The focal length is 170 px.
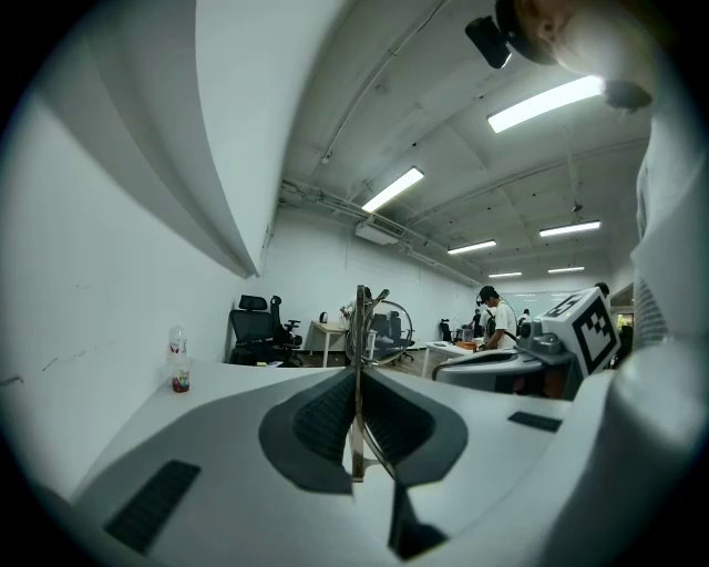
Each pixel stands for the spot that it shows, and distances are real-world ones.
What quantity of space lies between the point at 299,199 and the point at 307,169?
3.077 feet

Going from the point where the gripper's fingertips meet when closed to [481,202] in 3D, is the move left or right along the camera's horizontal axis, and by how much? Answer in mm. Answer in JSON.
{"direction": "right", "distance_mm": 2598}

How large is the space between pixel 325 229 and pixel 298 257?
97.6cm

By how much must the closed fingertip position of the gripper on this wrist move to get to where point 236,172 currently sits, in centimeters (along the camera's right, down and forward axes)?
(-46.0, -48.1, 37.4)

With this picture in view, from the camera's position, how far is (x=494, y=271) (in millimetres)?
5376

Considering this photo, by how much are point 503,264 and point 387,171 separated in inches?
229.23

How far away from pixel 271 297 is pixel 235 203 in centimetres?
299.1

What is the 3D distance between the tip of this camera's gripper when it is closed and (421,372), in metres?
3.788

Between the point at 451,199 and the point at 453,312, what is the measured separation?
4832 mm

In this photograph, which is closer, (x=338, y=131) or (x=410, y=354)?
(x=338, y=131)

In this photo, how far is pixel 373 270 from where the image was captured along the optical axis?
4538 mm

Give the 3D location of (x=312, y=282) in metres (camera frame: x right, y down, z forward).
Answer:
(-0.964, -0.026, 3.718)

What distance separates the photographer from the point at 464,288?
6.616 m

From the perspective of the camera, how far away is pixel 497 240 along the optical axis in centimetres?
401.5

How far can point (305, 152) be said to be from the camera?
2030 mm

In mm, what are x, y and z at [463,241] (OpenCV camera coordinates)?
(3409, -1331, 4634)

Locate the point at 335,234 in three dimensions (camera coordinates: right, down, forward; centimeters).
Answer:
(-50.8, -125.7, 406.8)

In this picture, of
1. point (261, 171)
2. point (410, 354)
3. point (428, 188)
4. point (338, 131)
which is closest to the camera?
point (261, 171)

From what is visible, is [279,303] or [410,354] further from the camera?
[410,354]

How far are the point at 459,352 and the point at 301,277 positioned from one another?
3.236 meters

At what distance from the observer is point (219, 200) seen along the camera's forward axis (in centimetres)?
48.5

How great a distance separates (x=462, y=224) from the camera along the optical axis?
12.183 feet

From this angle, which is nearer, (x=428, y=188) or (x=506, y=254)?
(x=428, y=188)

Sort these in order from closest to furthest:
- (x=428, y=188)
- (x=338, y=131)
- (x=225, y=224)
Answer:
(x=225, y=224) < (x=338, y=131) < (x=428, y=188)

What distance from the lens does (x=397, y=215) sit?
3.921 metres

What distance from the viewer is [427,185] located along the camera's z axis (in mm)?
2692

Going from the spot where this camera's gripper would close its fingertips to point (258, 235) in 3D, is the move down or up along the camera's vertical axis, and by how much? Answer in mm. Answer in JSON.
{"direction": "up", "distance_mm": 601}
